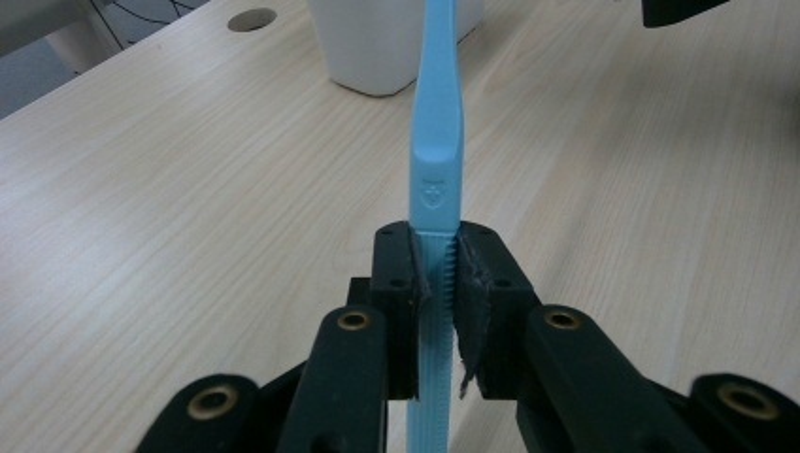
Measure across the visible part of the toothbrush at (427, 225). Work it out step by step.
Real span ≈ 1.0 cm
Edge pixels: (410, 225), (457, 227)
Span in the image = √((457 - 410)² + (227 - 225)²) = 47 px
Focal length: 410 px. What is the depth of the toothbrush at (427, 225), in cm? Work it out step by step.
Distance from the camera = focal length · real span / span in the image = 410 · 1.0 / 47 = 8.7 cm
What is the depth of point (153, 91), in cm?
33.5
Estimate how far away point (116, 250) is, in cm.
23.1
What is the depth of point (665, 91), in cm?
27.4
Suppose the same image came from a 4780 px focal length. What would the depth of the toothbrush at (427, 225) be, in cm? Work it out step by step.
Distance from the camera = focal length · real span / span in the image = 4780 · 1.0 / 47 = 101.7 cm
